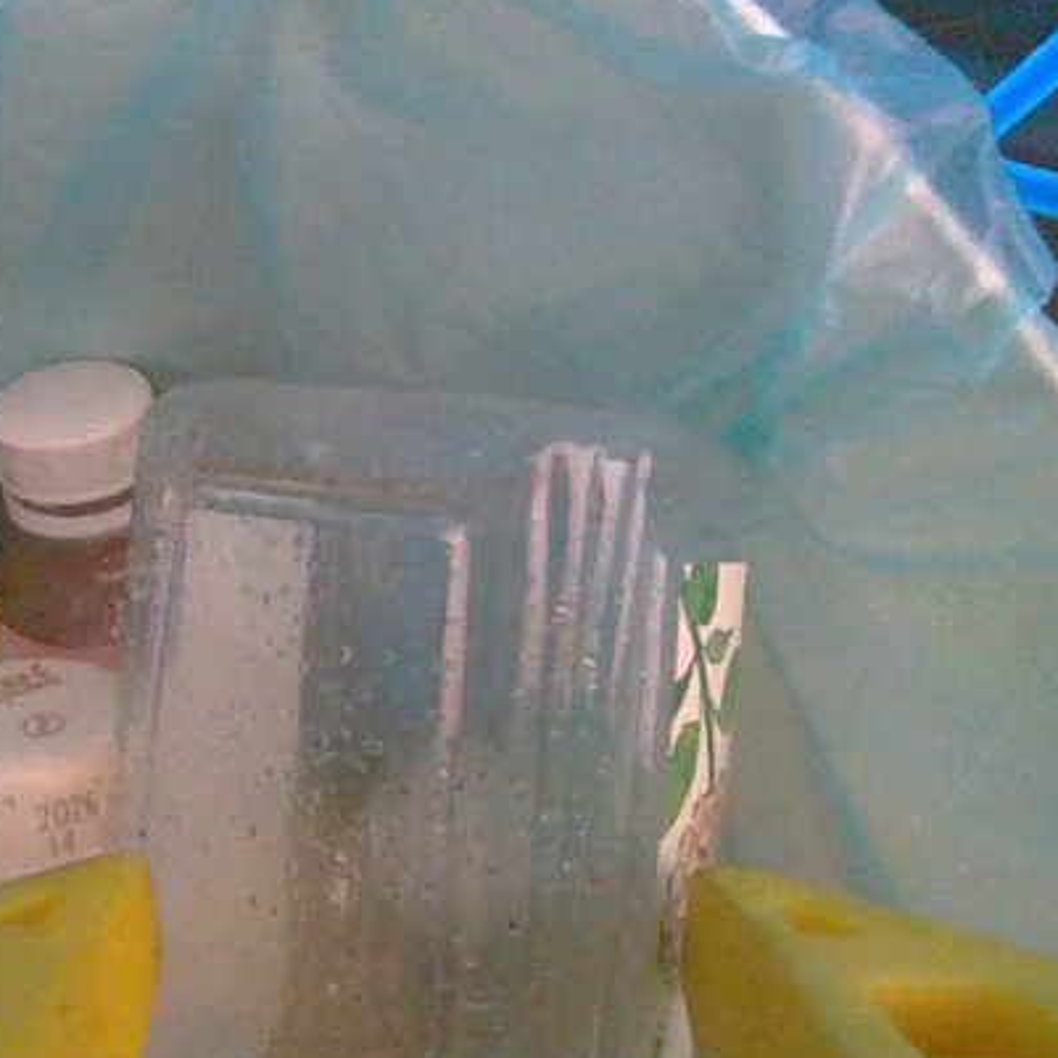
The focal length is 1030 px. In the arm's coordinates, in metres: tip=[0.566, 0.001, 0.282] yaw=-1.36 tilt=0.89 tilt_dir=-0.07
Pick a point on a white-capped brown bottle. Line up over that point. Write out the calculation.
White-capped brown bottle: pixel (67, 502)
Spot straight below the gripper: (417, 916)
Gap right in the picture ≈ -0.038 m
Gap up in the picture ≈ 0.068 m
Picture right, in the arm's axes = (cos(yaw), sin(yaw)) = (cos(-1.36), sin(-1.36)) = (0.209, -0.978)
Picture up, in the arm's axes = (-sin(yaw), cos(yaw)) = (0.978, 0.209)
Move = gap right * picture right + gap up * picture up = -0.038 * (0.209, -0.978) + 0.068 * (0.978, 0.209) = (0.059, 0.051) m
New position = tip + move = (0.566, 0.001) + (0.059, 0.051) = (0.625, 0.052) m
Length of the move = sqrt(0.059^2 + 0.051^2) = 0.078 m
Lined up to begin with (within 0.02 m)? 0.078 >= 0.02, so no
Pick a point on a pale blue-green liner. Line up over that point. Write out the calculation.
Pale blue-green liner: pixel (481, 146)
Spot straight below the gripper: (417, 916)
Gap right in the picture ≈ 0.001 m
Gap up in the picture ≈ 0.073 m
Picture right, in the arm's axes = (cos(yaw), sin(yaw)) = (cos(-1.36), sin(-1.36)) = (0.209, -0.978)
Picture up, in the arm's axes = (-sin(yaw), cos(yaw)) = (0.978, 0.209)
Move = gap right * picture right + gap up * picture up = 0.001 * (0.209, -0.978) + 0.073 * (0.978, 0.209) = (0.072, 0.014) m
New position = tip + move = (0.566, 0.001) + (0.072, 0.014) = (0.638, 0.015) m
Length of the move = sqrt(0.072^2 + 0.014^2) = 0.073 m
Lined up to begin with (within 0.02 m)? 0.073 >= 0.02, so no
